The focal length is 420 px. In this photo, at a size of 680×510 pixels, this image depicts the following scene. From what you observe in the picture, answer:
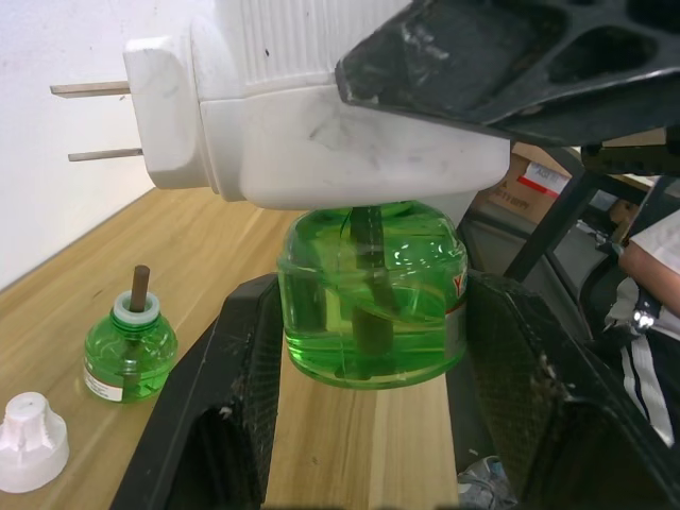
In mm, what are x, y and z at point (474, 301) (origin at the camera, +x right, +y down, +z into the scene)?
(29, 11, 88)

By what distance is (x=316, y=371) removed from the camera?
0.293ft

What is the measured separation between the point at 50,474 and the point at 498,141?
0.221 meters

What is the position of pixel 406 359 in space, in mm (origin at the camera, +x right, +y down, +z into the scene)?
(14, 22, 85)

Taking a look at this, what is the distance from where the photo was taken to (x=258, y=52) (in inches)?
2.40

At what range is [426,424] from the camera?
27.5 centimetres

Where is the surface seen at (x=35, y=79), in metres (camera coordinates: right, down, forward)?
(-0.161, -0.091, 0.221)

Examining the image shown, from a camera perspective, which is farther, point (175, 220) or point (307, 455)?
point (175, 220)

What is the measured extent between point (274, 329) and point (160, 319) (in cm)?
16.5

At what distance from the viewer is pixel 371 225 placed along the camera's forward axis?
0.080 metres

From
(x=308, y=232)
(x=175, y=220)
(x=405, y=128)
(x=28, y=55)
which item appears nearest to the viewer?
(x=405, y=128)

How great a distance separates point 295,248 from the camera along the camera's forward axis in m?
0.088

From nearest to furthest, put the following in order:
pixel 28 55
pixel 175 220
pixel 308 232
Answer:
pixel 308 232
pixel 28 55
pixel 175 220

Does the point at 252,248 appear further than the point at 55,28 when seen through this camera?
Yes

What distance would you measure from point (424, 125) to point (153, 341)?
0.659 feet

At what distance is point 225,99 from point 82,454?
20.3cm

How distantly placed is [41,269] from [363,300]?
0.280 m

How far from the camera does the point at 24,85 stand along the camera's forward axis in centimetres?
21.6

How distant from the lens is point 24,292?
257mm

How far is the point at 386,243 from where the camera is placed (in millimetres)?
81

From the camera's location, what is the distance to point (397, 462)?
244 mm

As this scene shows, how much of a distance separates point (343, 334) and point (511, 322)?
0.104ft

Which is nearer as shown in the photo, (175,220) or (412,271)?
(412,271)
